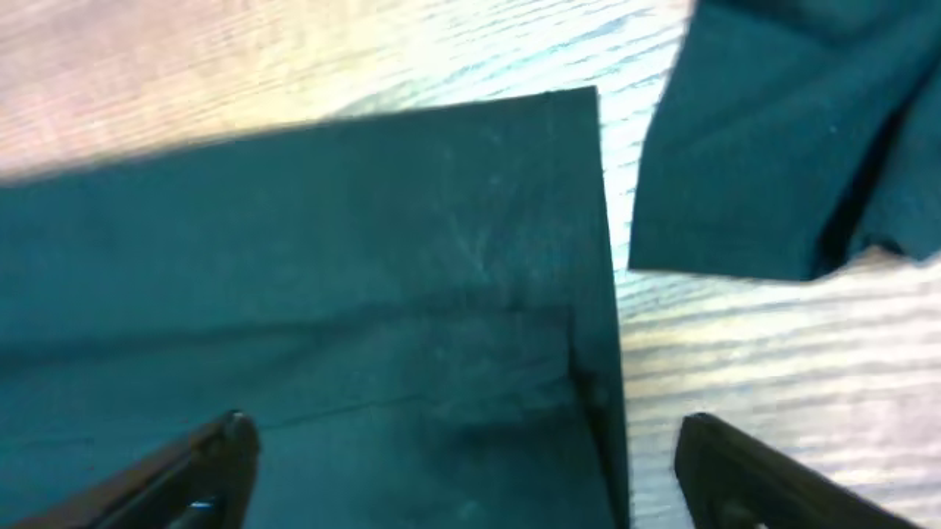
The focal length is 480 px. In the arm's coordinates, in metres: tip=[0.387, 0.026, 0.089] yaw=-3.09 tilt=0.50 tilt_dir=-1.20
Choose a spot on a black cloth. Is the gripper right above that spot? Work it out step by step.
Black cloth: at (791, 155)
Going straight down, the gripper lands at: (509, 360)
Offset right in the image ≈ 0.103 m
Offset up in the image ≈ 0.079 m
Image right, in the arm's axes = (cos(yaw), sin(yaw)) = (cos(-3.09), sin(-3.09)) = (-0.999, -0.052)
Image up, in the arm's axes = (-sin(yaw), cos(yaw)) = (0.052, -0.999)
Move = offset right × image right + offset up × image up = 0.103 × (-0.999, -0.052) + 0.079 × (0.052, -0.999) = (-0.099, -0.084) m
New position = tip + move = (0.387, 0.026) + (-0.099, -0.084) = (0.288, -0.058) m
Distance to move = √((-0.099)² + (-0.084)²) = 0.130 m
Lined up (within 0.02 m)? 0.130 ≥ 0.02, so no
